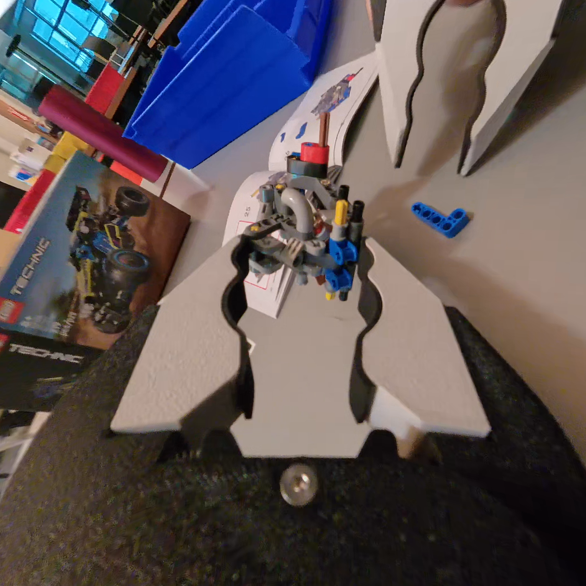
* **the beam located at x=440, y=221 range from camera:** 166 mm.
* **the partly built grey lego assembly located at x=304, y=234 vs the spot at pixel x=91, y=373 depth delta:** 61 mm.
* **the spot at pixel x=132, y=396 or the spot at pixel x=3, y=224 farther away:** The spot at pixel x=3, y=224.
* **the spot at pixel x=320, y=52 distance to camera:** 353 mm.
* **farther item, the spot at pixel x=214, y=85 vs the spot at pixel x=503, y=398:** The spot at pixel x=214, y=85.
